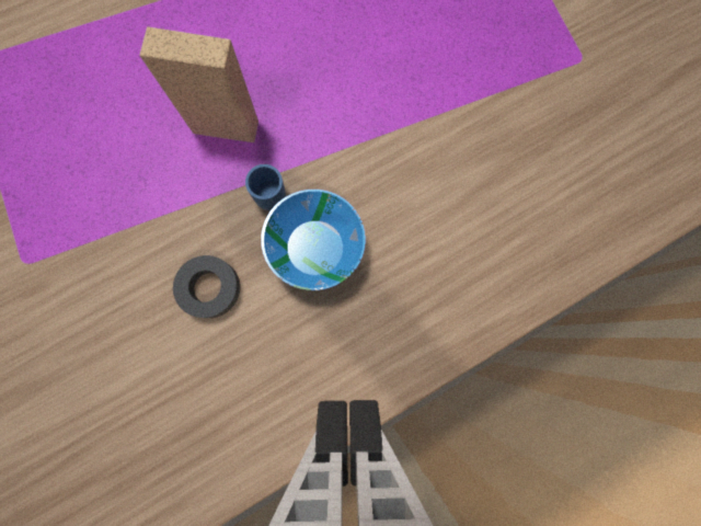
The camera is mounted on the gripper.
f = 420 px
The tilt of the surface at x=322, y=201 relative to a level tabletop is 67 degrees.
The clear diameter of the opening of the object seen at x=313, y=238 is 0.097 m.
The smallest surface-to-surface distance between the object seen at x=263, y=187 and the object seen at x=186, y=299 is 0.068 m.
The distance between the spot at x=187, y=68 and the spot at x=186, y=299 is 0.210 m.
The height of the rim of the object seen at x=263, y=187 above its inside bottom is 0.037 m.
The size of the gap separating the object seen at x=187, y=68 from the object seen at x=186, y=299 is 0.135 m.
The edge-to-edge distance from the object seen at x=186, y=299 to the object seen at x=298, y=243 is 0.042 m.
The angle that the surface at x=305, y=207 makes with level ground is 64 degrees.
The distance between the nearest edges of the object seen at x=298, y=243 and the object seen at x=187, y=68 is 0.087 m.
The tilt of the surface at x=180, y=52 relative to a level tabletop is 0 degrees.
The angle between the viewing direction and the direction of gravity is 10 degrees.
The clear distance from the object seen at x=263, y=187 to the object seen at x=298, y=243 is 0.010 m.
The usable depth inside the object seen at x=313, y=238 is 0.041 m.
